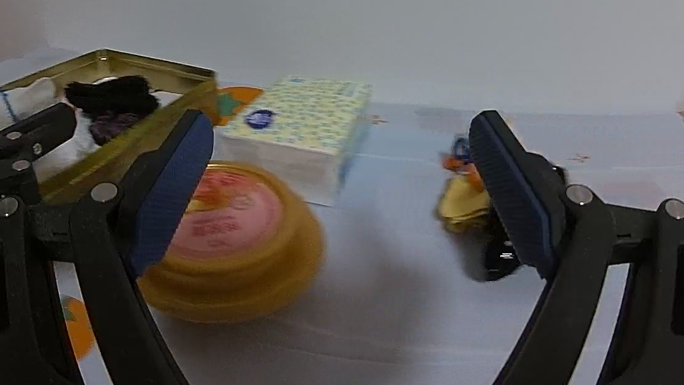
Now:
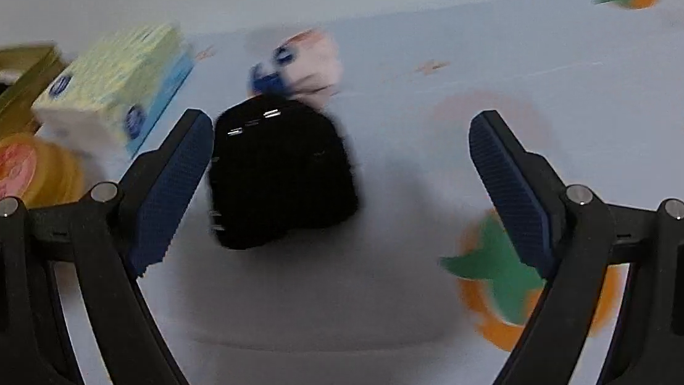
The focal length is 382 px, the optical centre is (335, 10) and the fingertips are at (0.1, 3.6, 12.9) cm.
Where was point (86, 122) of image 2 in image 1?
[309, 164]
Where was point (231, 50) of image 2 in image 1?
[403, 123]
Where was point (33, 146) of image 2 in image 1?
[265, 182]
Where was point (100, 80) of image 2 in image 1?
[320, 124]
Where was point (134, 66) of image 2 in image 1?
[351, 119]
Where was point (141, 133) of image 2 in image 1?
[344, 183]
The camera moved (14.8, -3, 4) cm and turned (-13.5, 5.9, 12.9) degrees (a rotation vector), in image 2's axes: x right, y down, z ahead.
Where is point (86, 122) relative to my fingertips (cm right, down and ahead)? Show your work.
Match in image 1: (309, 164)
Lens distortion: too large to triangulate
Depth ~ 22.4 cm
Right of the camera ~ -17.9 cm
Down from the camera ~ 8.0 cm
From the fingertips = (right, down, depth) - fingertips = (-17.9, 8.0, 22.4) - (0.1, 3.6, 12.9) = (-18.0, 4.4, 9.5) cm
Between the fingers? no
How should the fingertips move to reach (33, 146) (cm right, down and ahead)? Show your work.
Match in image 1: (265, 182)
Lens distortion: too large to triangulate
Depth ~ 17.6 cm
Right of the camera ~ -19.5 cm
Down from the camera ~ 8.7 cm
From the fingertips = (right, down, depth) - fingertips = (-19.5, 8.7, 17.6) - (0.1, 3.6, 12.9) = (-19.6, 5.1, 4.7) cm
Between the fingers? no
